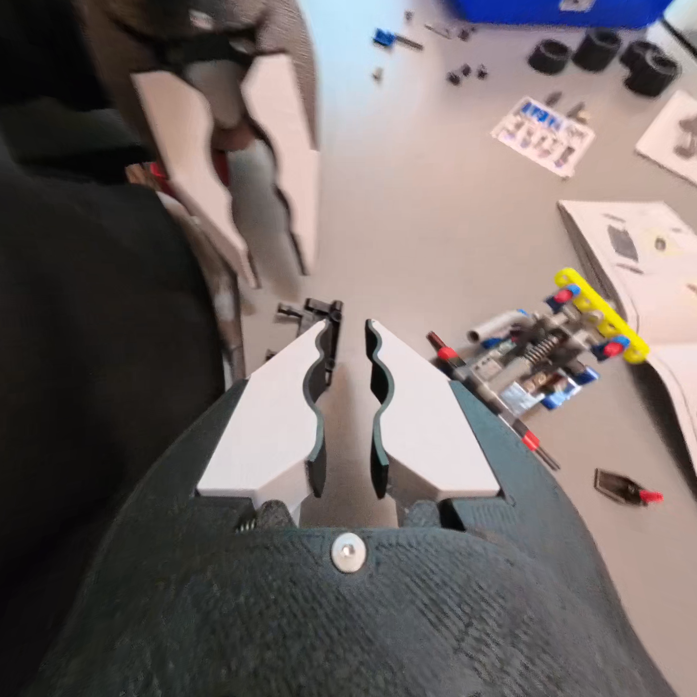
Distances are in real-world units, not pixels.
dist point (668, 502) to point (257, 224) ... 0.319 meters
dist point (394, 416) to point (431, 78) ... 0.383 meters
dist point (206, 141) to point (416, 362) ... 0.145 meters
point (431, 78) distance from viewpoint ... 0.306 meters
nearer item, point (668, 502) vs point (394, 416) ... point (394, 416)
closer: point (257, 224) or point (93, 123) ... point (257, 224)
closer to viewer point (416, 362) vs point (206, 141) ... point (416, 362)
